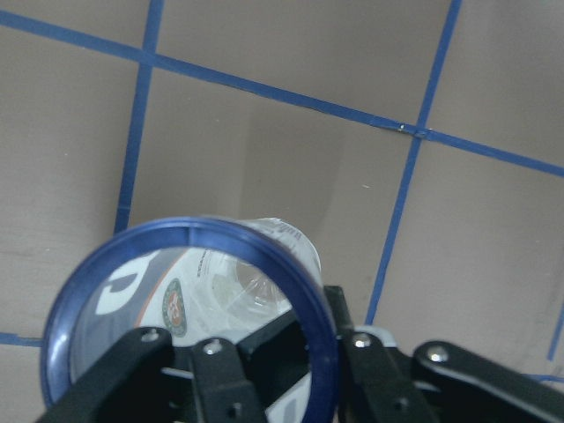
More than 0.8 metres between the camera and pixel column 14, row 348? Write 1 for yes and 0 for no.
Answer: 0
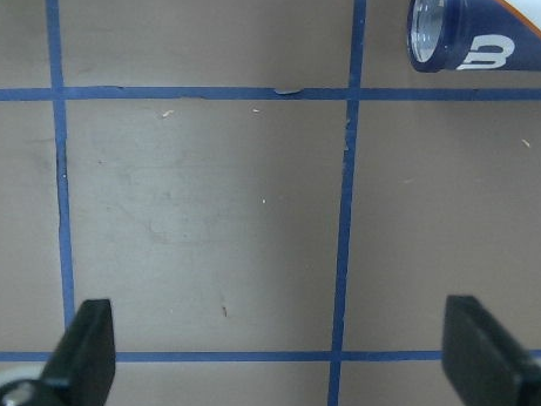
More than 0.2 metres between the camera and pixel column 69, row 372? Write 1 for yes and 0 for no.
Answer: 0
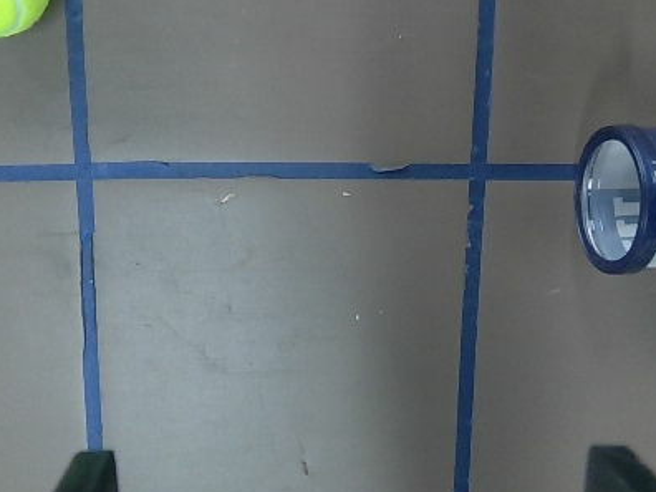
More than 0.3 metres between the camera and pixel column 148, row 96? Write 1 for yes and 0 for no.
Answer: 1
